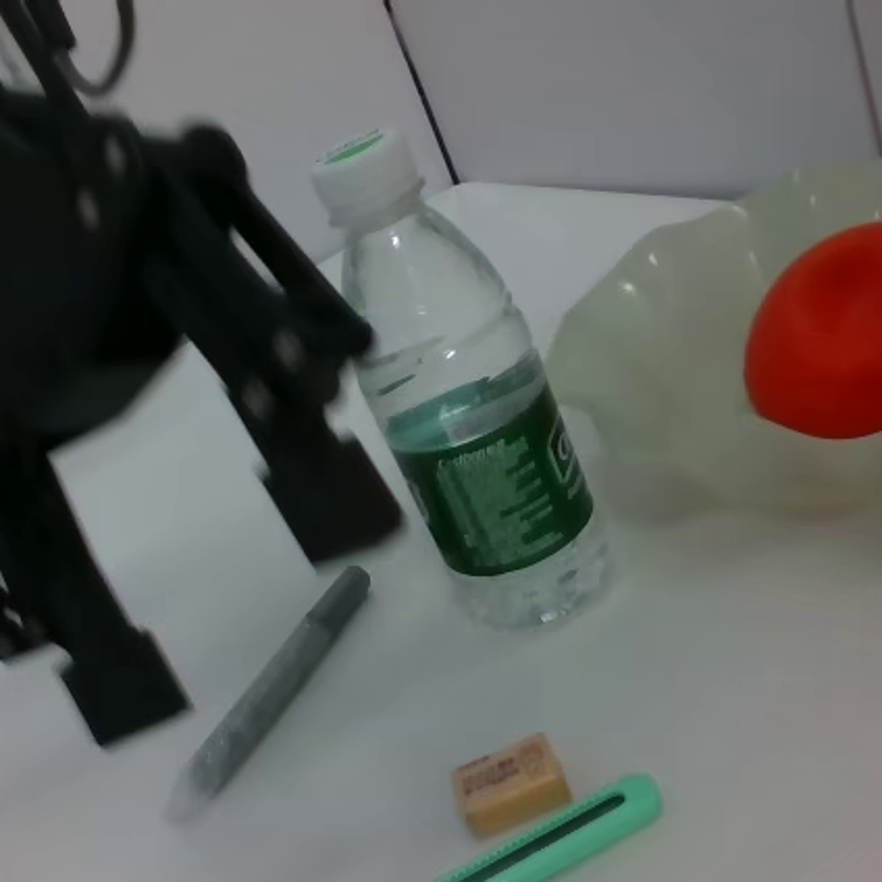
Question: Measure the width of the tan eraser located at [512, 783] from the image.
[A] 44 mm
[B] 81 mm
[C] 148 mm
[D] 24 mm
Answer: D

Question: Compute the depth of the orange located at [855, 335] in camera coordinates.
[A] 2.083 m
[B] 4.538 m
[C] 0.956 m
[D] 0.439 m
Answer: D

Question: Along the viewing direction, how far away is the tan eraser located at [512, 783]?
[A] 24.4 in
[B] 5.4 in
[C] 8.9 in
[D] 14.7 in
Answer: D

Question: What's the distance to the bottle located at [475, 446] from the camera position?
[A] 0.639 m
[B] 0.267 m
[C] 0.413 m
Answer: C

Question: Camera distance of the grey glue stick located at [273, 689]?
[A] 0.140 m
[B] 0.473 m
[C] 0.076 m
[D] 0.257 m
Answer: B

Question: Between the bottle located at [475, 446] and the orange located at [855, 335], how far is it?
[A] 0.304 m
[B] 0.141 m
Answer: B

